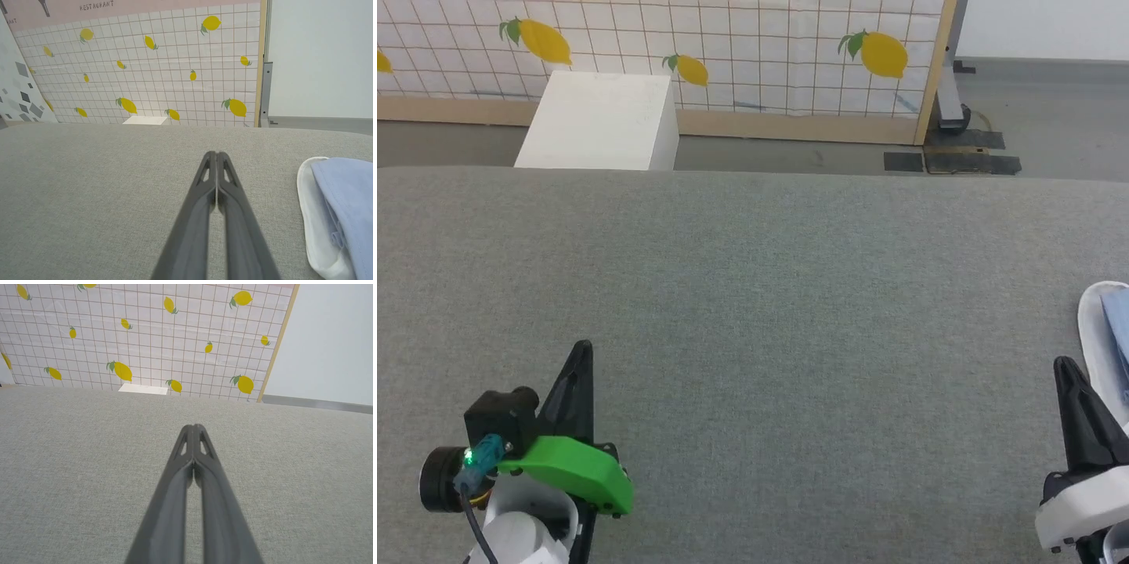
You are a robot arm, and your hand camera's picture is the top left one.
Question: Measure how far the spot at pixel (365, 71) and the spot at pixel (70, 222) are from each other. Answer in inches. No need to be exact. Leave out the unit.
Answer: 43

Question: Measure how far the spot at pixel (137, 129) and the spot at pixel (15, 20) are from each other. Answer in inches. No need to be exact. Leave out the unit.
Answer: 39

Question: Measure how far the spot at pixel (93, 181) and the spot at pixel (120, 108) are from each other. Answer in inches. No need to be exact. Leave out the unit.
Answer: 31

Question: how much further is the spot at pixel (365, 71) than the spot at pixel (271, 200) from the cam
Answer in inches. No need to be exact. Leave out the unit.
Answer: 19

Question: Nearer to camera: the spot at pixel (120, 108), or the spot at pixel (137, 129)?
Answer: spot at pixel (137, 129)

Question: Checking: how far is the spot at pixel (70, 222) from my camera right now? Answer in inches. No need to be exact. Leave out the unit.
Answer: 10

